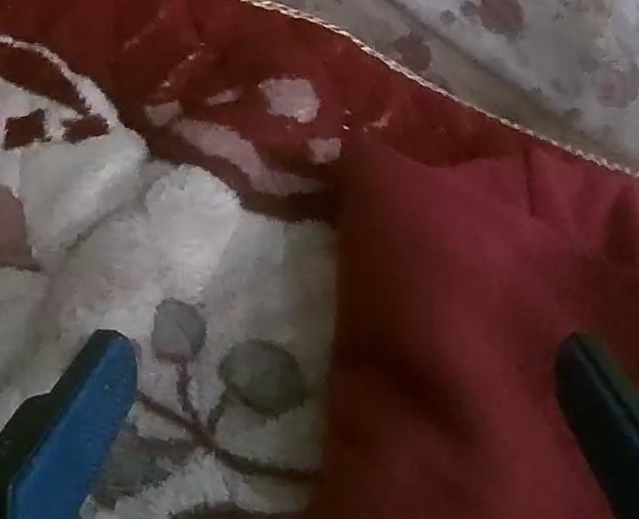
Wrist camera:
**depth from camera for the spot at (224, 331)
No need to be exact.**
18 cm

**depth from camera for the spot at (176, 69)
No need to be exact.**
26 cm

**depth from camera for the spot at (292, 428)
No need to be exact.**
17 cm

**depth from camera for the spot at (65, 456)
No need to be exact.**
9 cm

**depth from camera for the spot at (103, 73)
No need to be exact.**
25 cm

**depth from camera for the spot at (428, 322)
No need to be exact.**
16 cm

